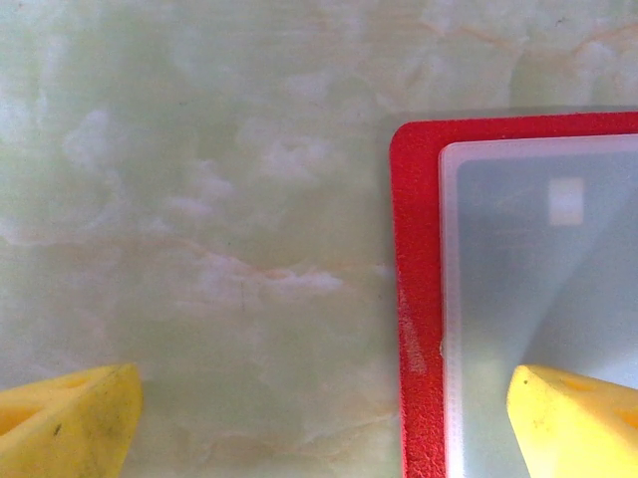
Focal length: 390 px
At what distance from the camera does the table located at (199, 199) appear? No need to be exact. Approximately 10 cm.
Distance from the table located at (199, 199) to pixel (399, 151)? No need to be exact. Approximately 5 cm.
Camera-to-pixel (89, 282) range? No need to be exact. Approximately 10 cm.
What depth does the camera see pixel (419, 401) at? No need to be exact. Approximately 10 cm.
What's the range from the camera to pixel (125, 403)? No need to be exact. Approximately 9 cm.
